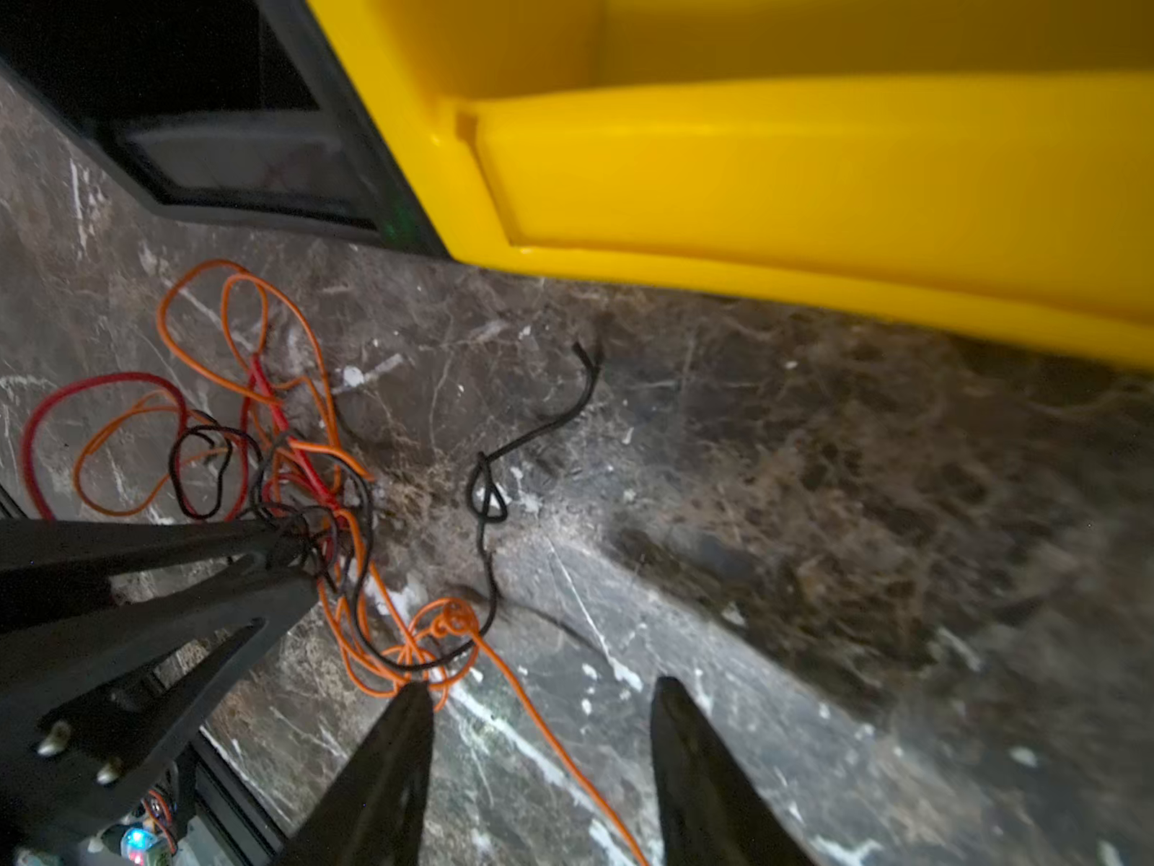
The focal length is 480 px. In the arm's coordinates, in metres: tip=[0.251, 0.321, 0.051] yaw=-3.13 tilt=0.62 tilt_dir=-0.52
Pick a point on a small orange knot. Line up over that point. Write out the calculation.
Small orange knot: pixel (452, 623)
Spot straight below the gripper: (611, 615)
Offset right in the picture ≈ -0.053 m
Offset up in the picture ≈ -0.016 m
Picture right, in the arm's axes = (cos(yaw), sin(yaw)) = (cos(-3.13), sin(-3.13)) = (-1.000, -0.012)
Picture up, in the arm's axes = (-sin(yaw), cos(yaw)) = (0.012, -1.000)
Move = offset right × picture right + offset up × picture up = -0.053 × (-1.000, -0.012) + (-0.016) × (0.012, -1.000) = (0.053, 0.017) m
New position = tip + move = (0.251, 0.321) + (0.053, 0.017) = (0.304, 0.338) m
Length of the move = √(0.053² + 0.017²) = 0.056 m
Already lined up (within 0.02 m)? 0.056 ≥ 0.02, so no
